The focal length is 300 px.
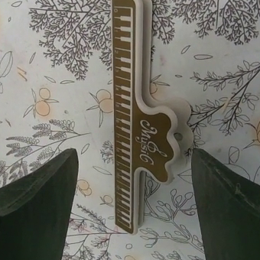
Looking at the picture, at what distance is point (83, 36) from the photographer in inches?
6.61

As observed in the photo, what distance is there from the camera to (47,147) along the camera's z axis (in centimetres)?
21.2

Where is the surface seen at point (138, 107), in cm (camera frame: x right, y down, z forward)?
(0.5, -1.2, 16.0)

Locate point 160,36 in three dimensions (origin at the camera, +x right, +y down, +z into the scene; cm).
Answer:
(1.6, -4.8, 15.3)

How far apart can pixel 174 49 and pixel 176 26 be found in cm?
1.2

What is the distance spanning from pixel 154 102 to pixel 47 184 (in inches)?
3.35

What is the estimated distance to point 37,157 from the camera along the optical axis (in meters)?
0.218

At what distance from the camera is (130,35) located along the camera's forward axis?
0.484 ft

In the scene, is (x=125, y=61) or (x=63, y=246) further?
(x=125, y=61)

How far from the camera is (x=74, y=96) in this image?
0.611 feet

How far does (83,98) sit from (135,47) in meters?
0.052

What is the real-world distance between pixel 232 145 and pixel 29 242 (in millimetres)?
117

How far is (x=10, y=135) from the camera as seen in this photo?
21.9 cm

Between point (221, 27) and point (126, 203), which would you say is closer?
point (221, 27)

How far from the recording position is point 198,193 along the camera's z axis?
0.442ft

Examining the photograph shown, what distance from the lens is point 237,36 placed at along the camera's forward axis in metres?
0.140

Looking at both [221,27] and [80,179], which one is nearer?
[221,27]
